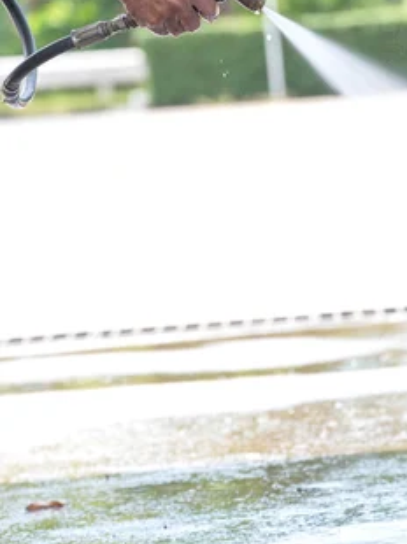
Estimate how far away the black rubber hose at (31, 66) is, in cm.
794.7
